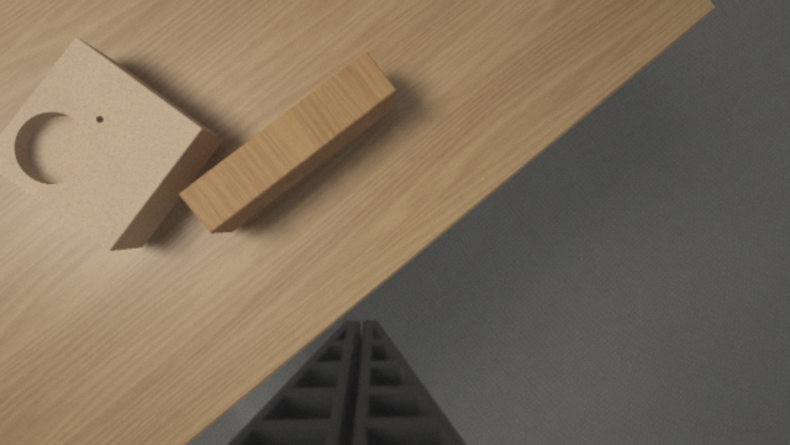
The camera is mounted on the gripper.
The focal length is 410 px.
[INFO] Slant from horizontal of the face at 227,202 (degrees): 0
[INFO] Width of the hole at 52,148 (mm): 47
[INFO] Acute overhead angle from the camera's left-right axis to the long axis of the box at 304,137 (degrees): 38
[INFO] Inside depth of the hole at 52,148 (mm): 10
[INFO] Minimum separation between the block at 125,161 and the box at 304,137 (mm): 15
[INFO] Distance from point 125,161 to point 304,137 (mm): 117
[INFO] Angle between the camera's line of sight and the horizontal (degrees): 87
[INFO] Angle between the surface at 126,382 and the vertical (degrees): 90
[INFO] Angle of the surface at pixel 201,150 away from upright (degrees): 0
